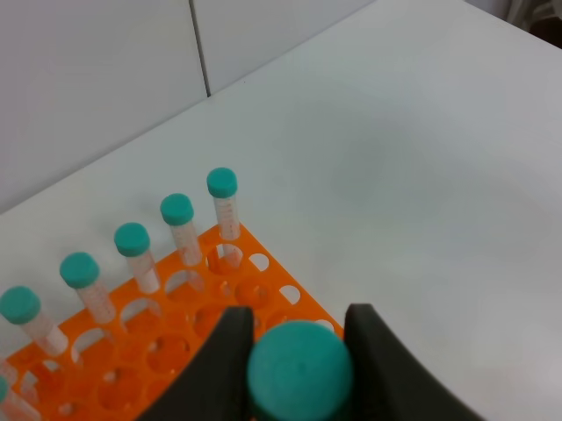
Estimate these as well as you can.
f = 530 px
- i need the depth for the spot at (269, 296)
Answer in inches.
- 15.7 inches
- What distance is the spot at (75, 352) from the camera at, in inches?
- 14.5 inches
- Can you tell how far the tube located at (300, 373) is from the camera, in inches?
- 3.8 inches
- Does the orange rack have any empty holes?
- Yes, several.
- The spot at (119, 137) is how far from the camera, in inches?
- 21.9 inches
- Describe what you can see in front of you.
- An orange rack with rows of round holes sits on a pale grey surface, and several clear tubes with teal caps stand along its far side. Another teal-capped object is close to the camera, between the dark gripper fingers at the bottom of the view.
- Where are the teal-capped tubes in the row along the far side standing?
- They are standing in the holes of the orange rack.
